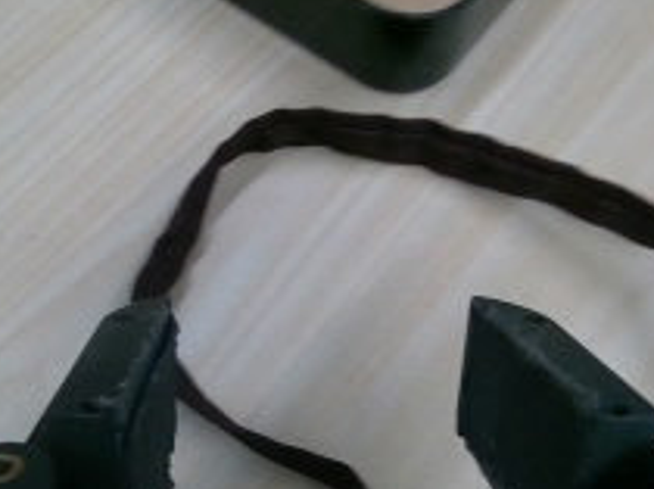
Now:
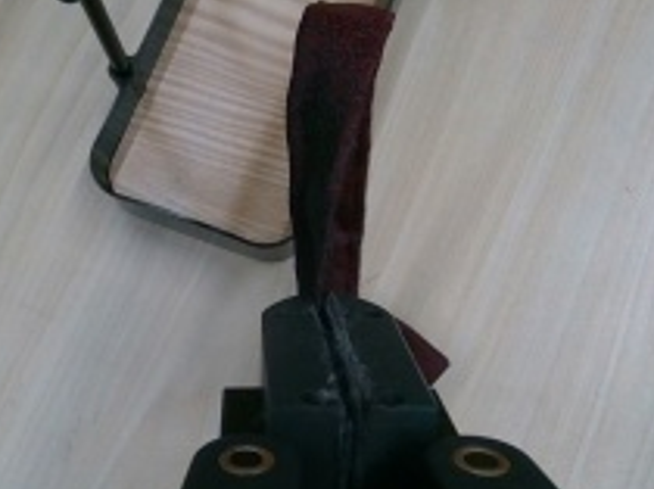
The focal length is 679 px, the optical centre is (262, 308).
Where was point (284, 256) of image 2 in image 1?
[413, 85]
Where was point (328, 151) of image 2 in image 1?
moved
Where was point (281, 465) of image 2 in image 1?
on the gripper
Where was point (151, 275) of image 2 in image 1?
[190, 64]
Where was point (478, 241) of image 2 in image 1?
out of view
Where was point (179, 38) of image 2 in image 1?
out of view
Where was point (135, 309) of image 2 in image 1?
[148, 104]
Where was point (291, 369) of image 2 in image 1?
on the gripper
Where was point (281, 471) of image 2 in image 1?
on the gripper
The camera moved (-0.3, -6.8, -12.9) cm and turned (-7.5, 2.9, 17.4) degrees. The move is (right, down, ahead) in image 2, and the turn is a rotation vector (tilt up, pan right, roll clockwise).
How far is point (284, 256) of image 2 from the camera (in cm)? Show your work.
Match in image 1: (413, 85)
Lens distortion: small
Without the rotation = (413, 85) rotated by (7.5, -2.9, -17.4) degrees = (295, -47)
Parallax in y = -47 - 256 = -303 px
Pixels from centre = -47 - 308 = -355 px
Depth = (focal length * move down - pixels from centre * move ahead) / parallax = (679 * (-6.8) - (-355) * (-12.9)) / (-303) = (-4617.2 - 4579.5) / (-303) = -9196.7 / (-303) = 30.4 cm
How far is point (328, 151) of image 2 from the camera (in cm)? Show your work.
Match in image 1: it moved, so can't triangulate
Estimated depth ~ 12.3 cm
